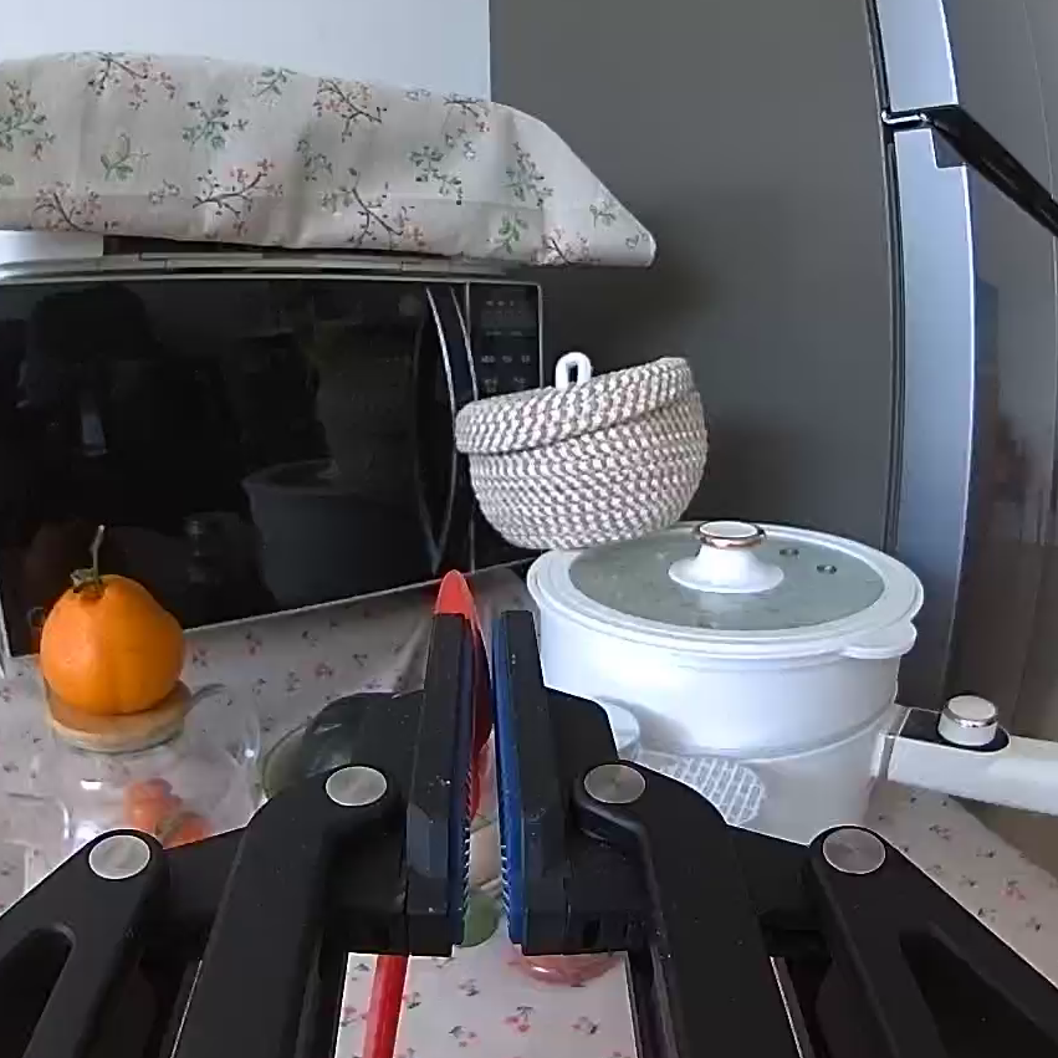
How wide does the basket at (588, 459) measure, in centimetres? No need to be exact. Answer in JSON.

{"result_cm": 16}

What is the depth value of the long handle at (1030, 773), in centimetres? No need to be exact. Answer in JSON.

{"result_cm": 30}

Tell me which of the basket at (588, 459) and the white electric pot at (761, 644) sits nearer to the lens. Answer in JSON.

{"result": "white electric pot"}

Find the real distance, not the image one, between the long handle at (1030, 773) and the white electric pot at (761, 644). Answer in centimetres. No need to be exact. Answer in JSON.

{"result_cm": 18}

